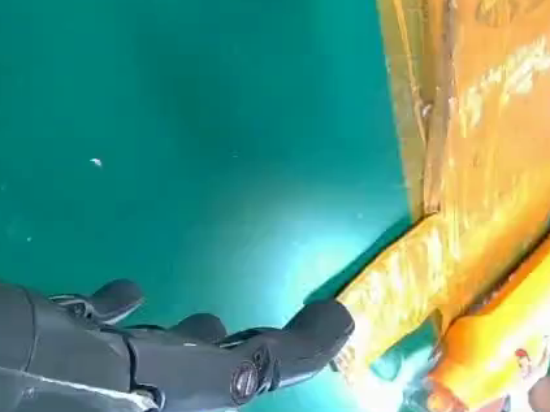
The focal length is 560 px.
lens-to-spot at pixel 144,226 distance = 10.6 inches.
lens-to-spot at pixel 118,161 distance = 9.5 inches.
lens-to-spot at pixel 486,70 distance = 14.8 inches.
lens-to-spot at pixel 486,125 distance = 16.1 inches.
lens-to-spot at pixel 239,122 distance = 10.7 inches.
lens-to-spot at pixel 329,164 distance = 13.1 inches.
